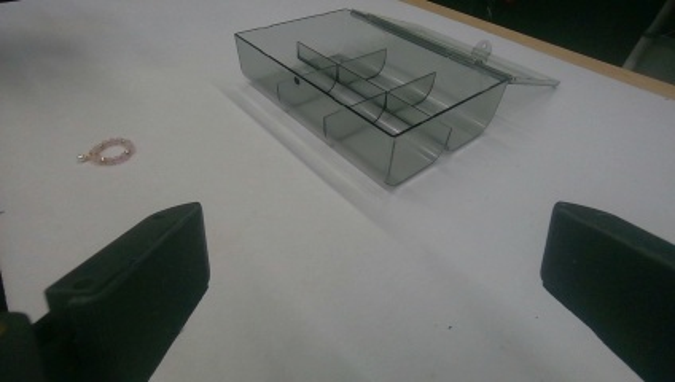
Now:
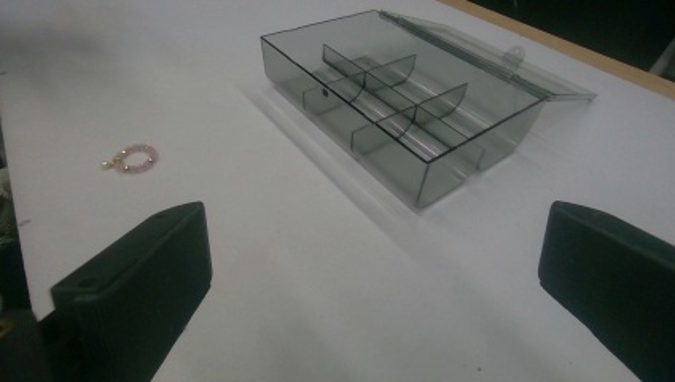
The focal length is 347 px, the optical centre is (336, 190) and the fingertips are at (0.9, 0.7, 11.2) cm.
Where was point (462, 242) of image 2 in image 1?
[434, 216]
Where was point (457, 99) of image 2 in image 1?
[427, 88]
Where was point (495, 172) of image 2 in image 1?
[465, 153]
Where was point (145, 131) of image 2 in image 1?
[122, 127]
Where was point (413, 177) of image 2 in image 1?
[382, 155]
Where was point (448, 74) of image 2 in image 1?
[418, 67]
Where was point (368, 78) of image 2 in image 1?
[341, 71]
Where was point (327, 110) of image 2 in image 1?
[302, 102]
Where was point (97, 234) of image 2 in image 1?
[74, 222]
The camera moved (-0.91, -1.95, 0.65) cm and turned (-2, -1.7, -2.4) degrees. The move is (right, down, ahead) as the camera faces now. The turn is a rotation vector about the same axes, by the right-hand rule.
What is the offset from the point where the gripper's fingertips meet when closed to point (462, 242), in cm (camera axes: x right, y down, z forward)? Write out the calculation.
Match in image 1: (434, 216)
Lens distortion: small
With the camera's turn undone = (434, 216) rotated by (2, 1.7, 2.4) degrees = (444, 208)
Shift in y = 208 − 242 = -34 px
Pixels from centre = 208 − 190 = 18 px
Depth = (focal length × move down − pixels from centre × move ahead) ÷ shift = (347 × (-1.95) − 18 × 0.65) ÷ (-34) = (-676.65 − 11.7) ÷ (-34) = -688.35 ÷ (-34) = 20.2 cm
Right of the camera = (x − centre x) × depth ÷ focal length = (462 − 336) × 20.2 ÷ 347 = 7.3 cm
Down from the camera = (y − centre y) × depth ÷ focal length = (242 − 190) × 20.2 ÷ 347 = 3.0 cm
Offset = (right, down, depth) − fingertips = (7.3, 3.0, 20.2) − (0.9, 0.7, 11.2) = (6.4, 2.3, 9.0) cm
Between the fingers? no
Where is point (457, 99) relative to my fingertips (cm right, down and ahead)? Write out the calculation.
Match in image 1: (427, 88)
Lens distortion: small
With the camera's turn undone = (427, 88) rotated by (2, 1.7, 2.4) degrees = (444, 78)
Shift in y = 78 − 99 = -21 px
Pixels from centre = 78 − 190 = -112 px
Depth = (focal length × move down − pixels from centre × move ahead) ÷ shift = (347 × (-1.95) − (-112) × 0.65) ÷ (-21) = (-676.65 − (-72.8)) ÷ (-21) = -603.85 ÷ (-21) = 28.8 cm
Right of the camera = (x − centre x) × depth ÷ focal length = (457 − 336) × 28.8 ÷ 347 = 10.0 cm
Down from the camera = (y − centre y) × depth ÷ focal length = (99 − 190) × 28.8 ÷ 347 = -7.6 cm
Offset = (right, down, depth) − fingertips = (10.0, -7.6, 28.8) − (0.9, 0.7, 11.2) = (9.1, -8.3, 17.6) cm
Between the fingers? no
